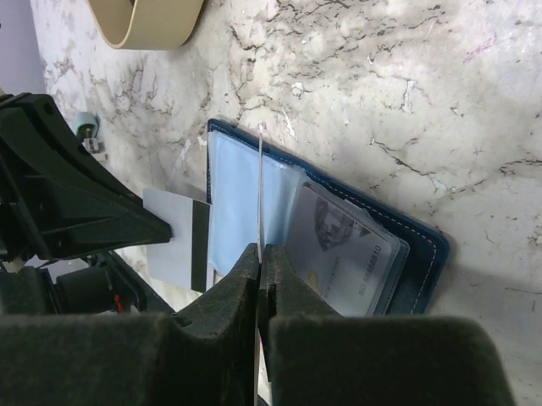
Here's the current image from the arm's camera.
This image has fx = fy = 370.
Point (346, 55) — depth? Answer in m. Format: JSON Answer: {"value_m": 0.151}
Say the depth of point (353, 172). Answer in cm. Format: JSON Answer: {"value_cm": 16.0}
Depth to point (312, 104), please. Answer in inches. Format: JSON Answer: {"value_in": 6.7}
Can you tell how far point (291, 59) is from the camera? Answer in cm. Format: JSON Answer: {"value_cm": 17.5}
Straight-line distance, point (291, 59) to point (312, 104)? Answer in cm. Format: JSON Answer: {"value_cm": 2.5}
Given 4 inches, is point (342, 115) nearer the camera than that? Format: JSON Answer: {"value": false}
